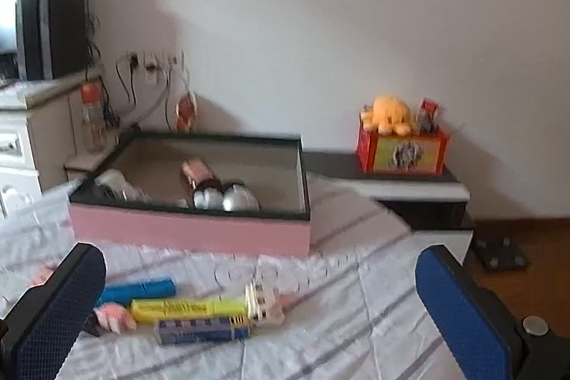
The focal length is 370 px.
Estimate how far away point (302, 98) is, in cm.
146.2
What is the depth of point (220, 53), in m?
1.430
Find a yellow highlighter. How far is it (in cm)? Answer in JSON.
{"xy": [145, 310], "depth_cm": 29.2}
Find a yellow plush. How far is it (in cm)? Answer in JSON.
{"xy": [390, 117], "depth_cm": 125.9}
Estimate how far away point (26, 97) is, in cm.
99.5
